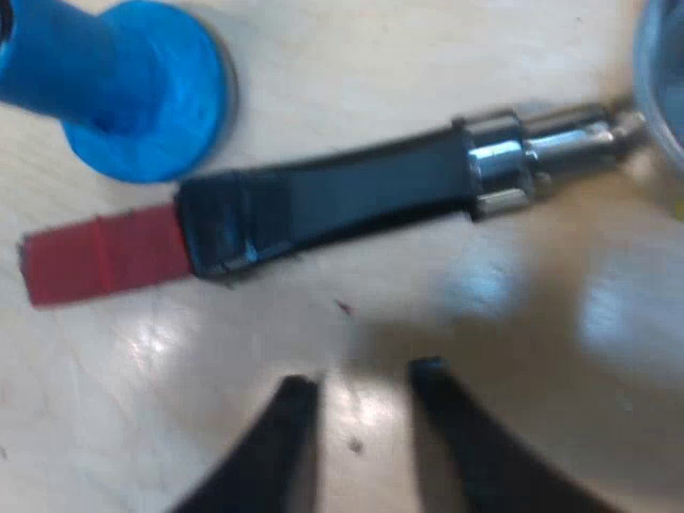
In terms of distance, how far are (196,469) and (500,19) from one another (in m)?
0.149

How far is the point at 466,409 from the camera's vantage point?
9.1 cm

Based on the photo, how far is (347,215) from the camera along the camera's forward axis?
150 mm

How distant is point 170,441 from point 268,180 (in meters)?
0.089

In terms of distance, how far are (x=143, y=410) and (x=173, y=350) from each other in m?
0.021

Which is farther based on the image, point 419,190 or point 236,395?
point 236,395

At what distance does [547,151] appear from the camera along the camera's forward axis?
14.2 centimetres

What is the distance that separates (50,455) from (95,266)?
0.078 metres

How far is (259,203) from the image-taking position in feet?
0.503

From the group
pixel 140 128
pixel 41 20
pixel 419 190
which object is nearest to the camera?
pixel 41 20

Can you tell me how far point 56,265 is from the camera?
164mm

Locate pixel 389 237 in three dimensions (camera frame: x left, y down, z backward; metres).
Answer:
(-0.010, -0.008, -0.173)

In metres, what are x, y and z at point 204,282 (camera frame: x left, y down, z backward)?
(0.042, 0.004, -0.188)

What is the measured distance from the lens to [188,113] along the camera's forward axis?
171 millimetres

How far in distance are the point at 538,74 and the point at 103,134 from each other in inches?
4.39

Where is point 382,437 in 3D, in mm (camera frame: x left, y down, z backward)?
(-8, 46, -177)

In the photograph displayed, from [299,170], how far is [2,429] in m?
0.136

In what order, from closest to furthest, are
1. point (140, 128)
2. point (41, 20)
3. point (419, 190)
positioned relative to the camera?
point (41, 20) < point (419, 190) < point (140, 128)

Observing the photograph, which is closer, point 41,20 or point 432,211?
point 41,20

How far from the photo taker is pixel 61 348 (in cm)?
20.2

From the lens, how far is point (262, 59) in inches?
7.09

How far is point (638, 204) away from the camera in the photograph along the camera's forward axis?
0.157 meters

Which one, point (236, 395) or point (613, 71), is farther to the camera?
point (236, 395)
